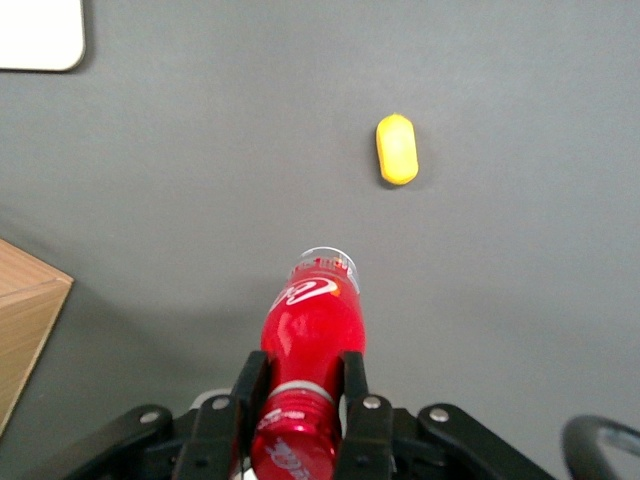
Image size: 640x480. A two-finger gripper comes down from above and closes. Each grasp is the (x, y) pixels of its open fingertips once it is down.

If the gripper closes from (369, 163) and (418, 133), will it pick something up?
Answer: Yes

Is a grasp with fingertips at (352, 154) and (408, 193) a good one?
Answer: No

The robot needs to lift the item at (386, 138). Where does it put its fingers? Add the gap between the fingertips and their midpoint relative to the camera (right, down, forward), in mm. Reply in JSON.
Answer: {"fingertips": [[369, 154], [419, 147]], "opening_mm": 63, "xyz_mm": [86, -111, 478]}

